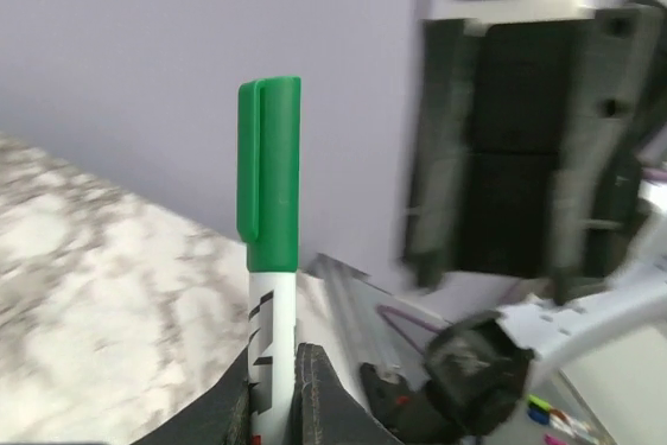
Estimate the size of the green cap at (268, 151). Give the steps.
True size ≈ 3.9 cm
Opposite edges: (268, 78), (268, 271)
Apparent size = 271 − 78 = 193 px
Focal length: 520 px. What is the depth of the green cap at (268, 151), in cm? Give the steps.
Distance from the camera = focal length × true size ÷ apparent size = 520 × 3.9 ÷ 193 = 10.5 cm
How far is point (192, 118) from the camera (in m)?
0.589
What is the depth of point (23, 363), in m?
0.334
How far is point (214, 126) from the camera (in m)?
0.598
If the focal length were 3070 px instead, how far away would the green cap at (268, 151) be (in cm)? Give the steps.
Distance from the camera = focal length × true size ÷ apparent size = 3070 × 3.9 ÷ 193 = 62.0 cm
